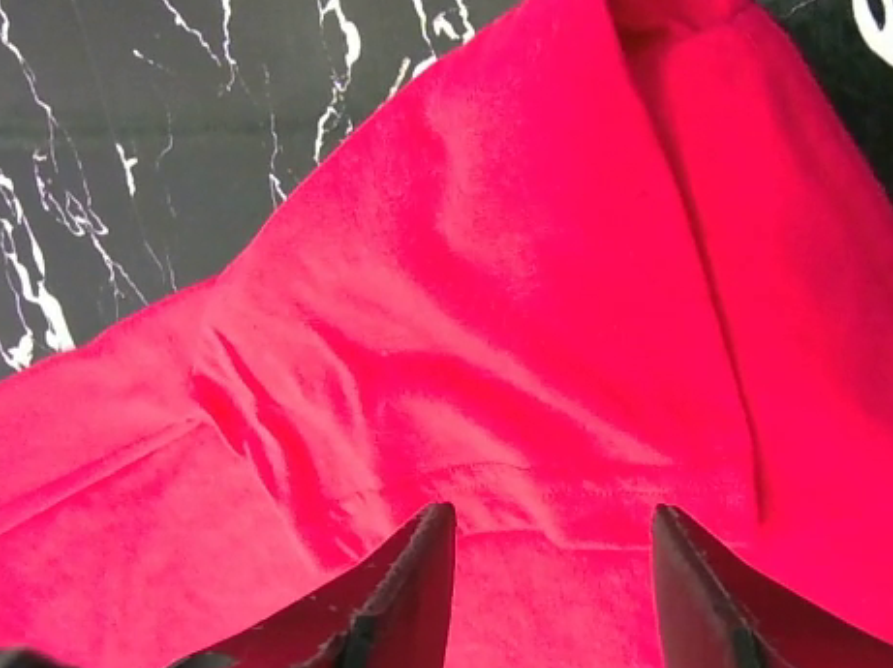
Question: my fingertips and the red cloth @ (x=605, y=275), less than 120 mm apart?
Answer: Yes.

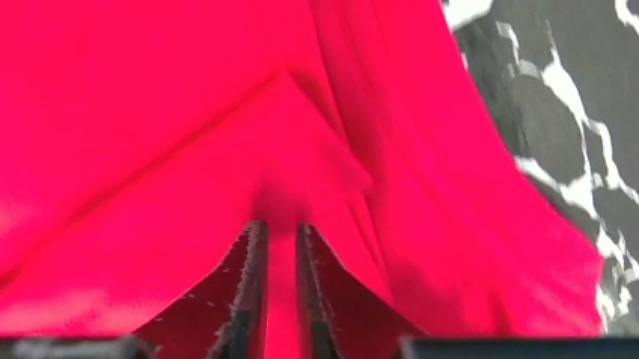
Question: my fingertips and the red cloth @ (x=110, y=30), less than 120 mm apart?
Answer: Yes.

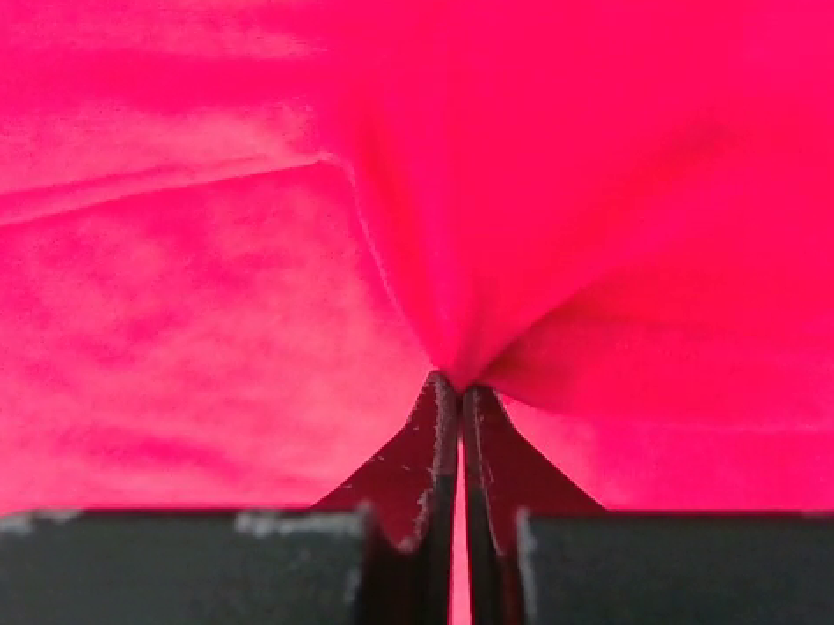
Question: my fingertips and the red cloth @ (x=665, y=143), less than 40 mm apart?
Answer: No.

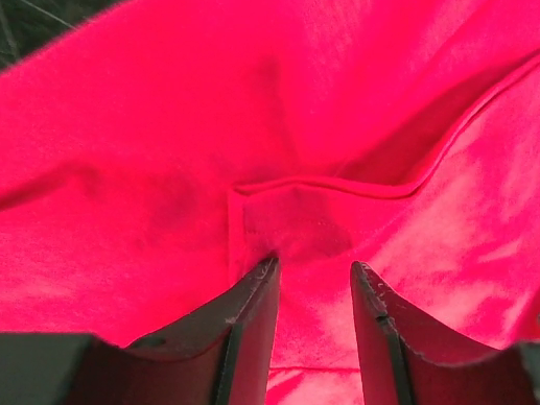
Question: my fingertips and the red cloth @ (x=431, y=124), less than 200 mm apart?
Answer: Yes.

